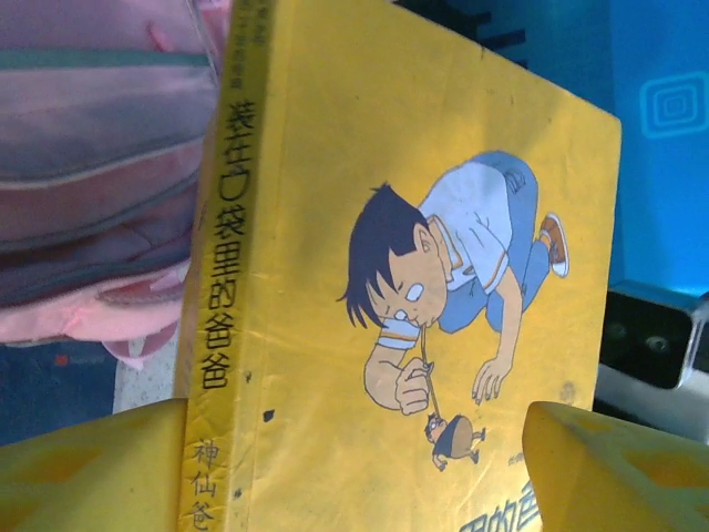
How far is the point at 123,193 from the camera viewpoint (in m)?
0.251

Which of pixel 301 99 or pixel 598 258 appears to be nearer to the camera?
pixel 301 99

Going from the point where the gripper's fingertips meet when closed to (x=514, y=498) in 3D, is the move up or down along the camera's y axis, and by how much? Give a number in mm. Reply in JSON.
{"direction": "down", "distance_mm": 41}

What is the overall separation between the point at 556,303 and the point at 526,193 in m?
0.040

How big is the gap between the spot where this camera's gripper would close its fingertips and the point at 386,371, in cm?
1.7

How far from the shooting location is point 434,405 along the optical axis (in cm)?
11.6

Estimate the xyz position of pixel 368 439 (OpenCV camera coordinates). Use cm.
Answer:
(0.3, 4.2, 10.4)

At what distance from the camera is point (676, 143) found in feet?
1.828

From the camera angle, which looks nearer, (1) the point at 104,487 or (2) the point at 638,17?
(1) the point at 104,487

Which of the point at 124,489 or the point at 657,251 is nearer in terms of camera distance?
the point at 124,489

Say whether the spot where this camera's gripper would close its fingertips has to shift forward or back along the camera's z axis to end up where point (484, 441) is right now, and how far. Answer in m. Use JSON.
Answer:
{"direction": "forward", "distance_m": 0.035}

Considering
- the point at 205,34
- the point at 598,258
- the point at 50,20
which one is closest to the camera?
the point at 598,258

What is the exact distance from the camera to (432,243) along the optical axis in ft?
0.366

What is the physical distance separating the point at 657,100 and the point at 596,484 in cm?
66.4

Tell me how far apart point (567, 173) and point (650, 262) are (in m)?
0.545

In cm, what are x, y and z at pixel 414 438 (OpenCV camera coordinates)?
(1.6, 4.5, 11.3)

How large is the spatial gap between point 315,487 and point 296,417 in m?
0.018

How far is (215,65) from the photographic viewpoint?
331mm

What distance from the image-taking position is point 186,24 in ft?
0.992

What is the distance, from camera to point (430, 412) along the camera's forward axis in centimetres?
11.5

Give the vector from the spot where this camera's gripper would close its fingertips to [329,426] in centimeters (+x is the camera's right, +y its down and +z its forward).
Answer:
(-0.7, 0.2, 0.4)

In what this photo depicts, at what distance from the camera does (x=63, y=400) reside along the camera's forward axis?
0.831 ft

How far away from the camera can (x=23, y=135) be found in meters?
0.188

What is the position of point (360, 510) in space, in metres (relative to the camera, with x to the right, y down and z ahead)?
(0.001, 0.059, 0.104)

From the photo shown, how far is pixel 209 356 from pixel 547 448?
6.7 cm

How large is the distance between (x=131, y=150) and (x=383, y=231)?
0.194 metres

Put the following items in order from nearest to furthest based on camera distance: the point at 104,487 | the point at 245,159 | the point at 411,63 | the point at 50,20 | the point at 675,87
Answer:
the point at 104,487
the point at 245,159
the point at 411,63
the point at 50,20
the point at 675,87
